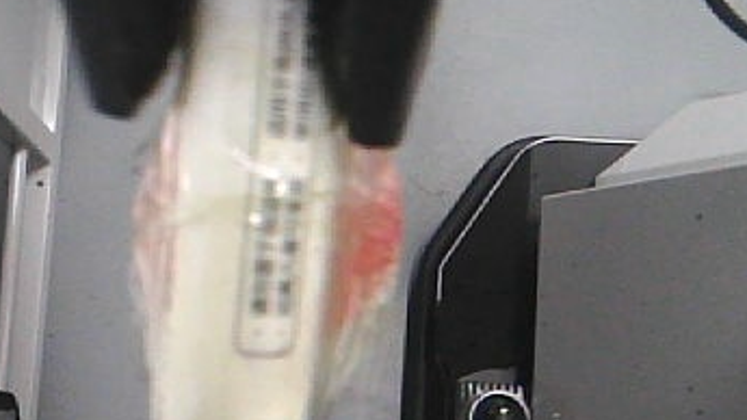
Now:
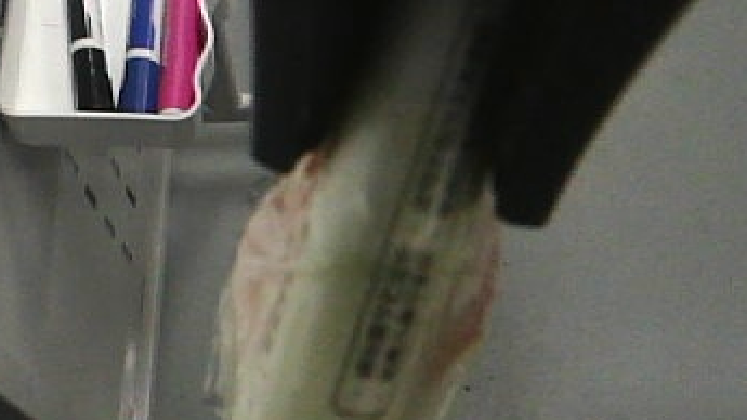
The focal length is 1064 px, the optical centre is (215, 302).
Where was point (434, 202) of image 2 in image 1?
moved
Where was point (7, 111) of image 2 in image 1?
out of view
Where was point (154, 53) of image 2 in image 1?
out of view
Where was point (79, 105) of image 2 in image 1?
out of view
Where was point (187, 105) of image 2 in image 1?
out of view
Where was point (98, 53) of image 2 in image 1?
out of view
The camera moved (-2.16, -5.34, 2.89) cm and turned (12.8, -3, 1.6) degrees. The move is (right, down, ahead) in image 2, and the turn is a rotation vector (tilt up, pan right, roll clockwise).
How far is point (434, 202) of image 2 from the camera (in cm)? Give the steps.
Match in image 1: it moved, so can't triangulate
Depth by eye ≈ 9.1 cm
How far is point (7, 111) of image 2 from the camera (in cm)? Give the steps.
Match in image 1: out of view, so can't triangulate
Depth by eye ≈ 42.7 cm
